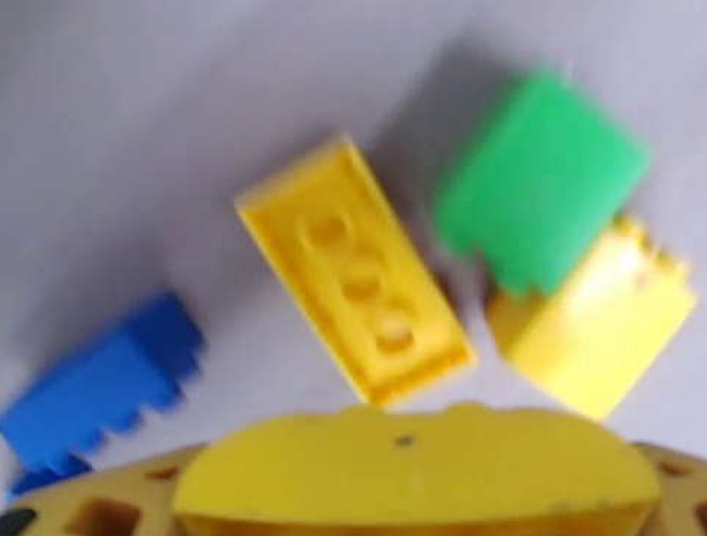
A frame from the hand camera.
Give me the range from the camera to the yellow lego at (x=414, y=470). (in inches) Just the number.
2.9
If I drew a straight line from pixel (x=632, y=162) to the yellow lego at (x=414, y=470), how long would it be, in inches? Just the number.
3.2
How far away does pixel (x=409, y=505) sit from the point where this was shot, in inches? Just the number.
2.7
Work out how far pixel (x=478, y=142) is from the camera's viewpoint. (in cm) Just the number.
13.2
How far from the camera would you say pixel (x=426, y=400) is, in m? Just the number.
0.172
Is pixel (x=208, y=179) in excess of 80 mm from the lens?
yes
